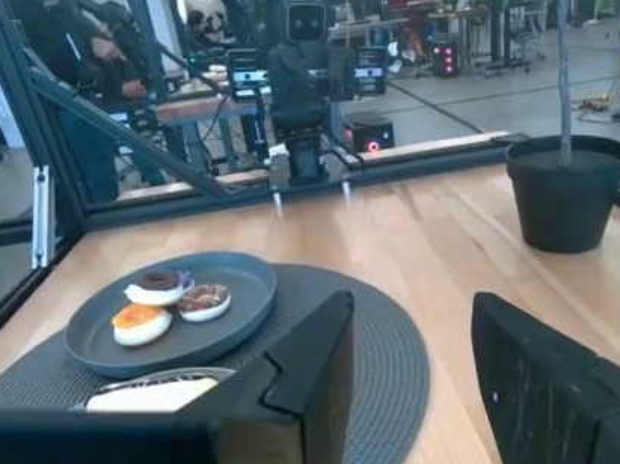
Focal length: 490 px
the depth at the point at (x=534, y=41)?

Around 453.8 centimeters

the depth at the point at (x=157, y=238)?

Around 71.5 centimeters

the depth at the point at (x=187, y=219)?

Around 76.9 centimeters

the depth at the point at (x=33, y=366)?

Around 45.6 centimeters

